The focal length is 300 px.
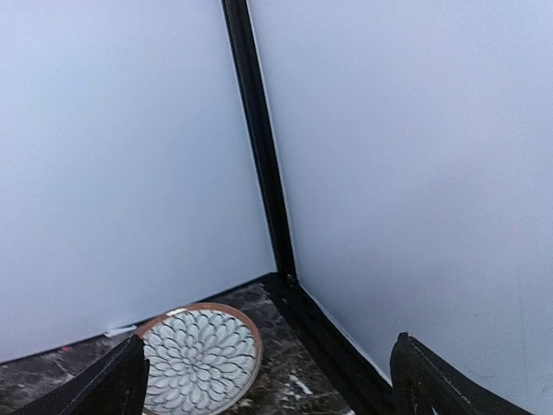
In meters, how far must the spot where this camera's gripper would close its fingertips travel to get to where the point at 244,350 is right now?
0.312

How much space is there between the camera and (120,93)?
14.61 inches

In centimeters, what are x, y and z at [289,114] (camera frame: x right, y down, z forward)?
(2.8, -12.7, 38.7)

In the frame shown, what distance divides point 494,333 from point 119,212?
0.496 metres

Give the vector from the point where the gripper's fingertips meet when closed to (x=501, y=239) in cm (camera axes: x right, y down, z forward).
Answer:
(15.5, -3.1, 6.1)

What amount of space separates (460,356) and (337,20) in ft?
1.099

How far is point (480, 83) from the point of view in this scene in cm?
13.6

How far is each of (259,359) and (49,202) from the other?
1.275 feet

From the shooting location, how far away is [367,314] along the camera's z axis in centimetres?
36.0

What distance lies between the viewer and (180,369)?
36.0cm

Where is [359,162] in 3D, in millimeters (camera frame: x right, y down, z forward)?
(92, -46, 289)

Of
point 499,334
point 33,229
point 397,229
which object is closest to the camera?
point 499,334

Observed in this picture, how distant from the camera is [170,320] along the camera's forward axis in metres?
0.426

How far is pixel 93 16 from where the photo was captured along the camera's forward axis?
0.311 m

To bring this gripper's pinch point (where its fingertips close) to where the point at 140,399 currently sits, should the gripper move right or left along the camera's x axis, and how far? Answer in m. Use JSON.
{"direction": "left", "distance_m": 0.046}

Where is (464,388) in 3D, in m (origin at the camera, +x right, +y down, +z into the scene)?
(0.051, 0.047, 0.055)

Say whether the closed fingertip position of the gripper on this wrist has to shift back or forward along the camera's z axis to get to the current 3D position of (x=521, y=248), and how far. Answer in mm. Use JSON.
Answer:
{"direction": "forward", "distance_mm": 46}

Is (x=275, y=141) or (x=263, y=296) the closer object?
(x=275, y=141)

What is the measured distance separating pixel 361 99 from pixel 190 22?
0.291 meters

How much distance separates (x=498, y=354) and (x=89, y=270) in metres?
0.562

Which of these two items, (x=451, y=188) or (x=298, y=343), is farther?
(x=298, y=343)

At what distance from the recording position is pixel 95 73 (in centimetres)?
34.5

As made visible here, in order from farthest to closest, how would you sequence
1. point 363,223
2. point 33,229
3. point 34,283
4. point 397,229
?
point 34,283 > point 33,229 > point 363,223 > point 397,229

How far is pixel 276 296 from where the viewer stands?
1.600 ft

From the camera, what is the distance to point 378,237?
11.78 inches

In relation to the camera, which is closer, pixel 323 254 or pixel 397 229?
pixel 397 229

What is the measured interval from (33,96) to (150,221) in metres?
0.277
